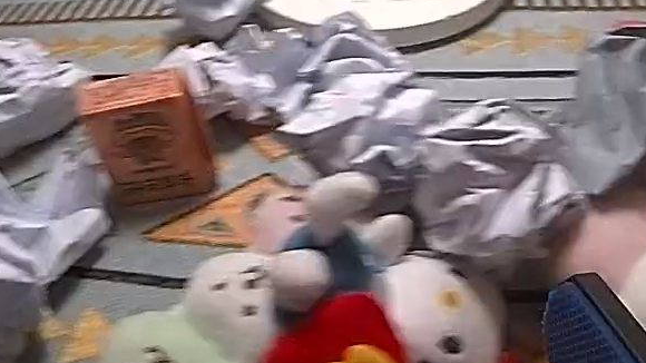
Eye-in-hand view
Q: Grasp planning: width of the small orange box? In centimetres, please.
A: 4.4 centimetres
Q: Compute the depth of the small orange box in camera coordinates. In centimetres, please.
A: 26.4 centimetres
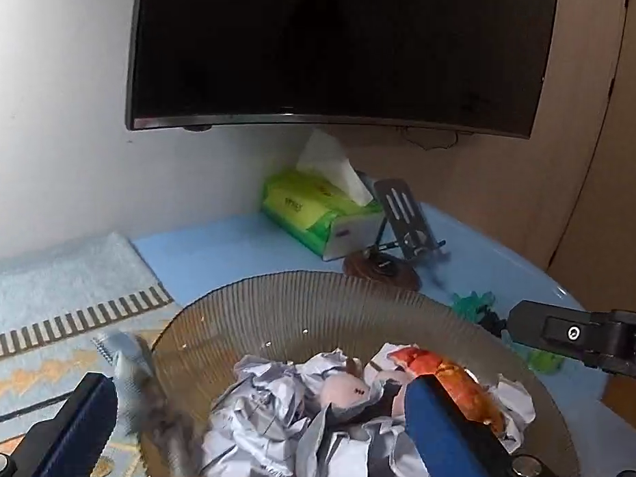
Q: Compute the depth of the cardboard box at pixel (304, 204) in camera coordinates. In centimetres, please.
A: 49.0 centimetres
